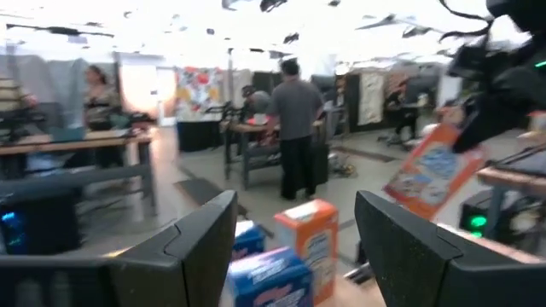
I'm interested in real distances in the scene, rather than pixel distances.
how far between the spot at pixel (16,208) and the spot at pixel (250,143)
Round it. Spell it out.
two hundred thirty-five centimetres
From where this photo was taken, how far away is the spot at pixel (37,187)? Round it. Spell it out.
two hundred twenty-one centimetres
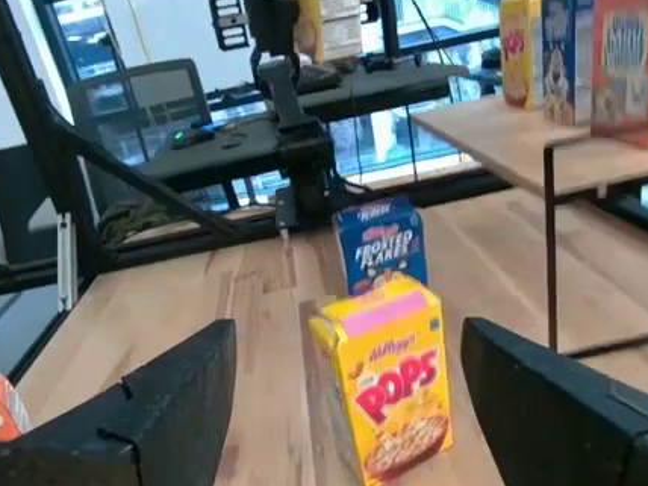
how far between the spot at pixel (344,258) and the spot at pixel (179,464)
Round it. Spell it out.
thirty-seven centimetres
From where this photo was taken, how far away is the spot at pixel (82,203)? Round it. Spell it out.
seventy-three centimetres
